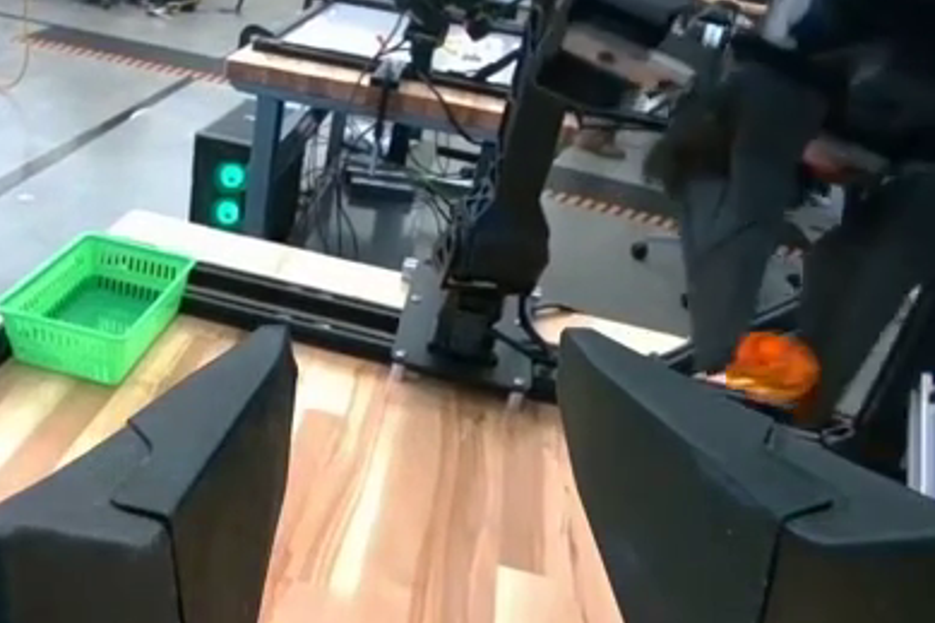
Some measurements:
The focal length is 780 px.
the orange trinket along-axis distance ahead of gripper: 8.5 cm
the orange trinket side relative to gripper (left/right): right
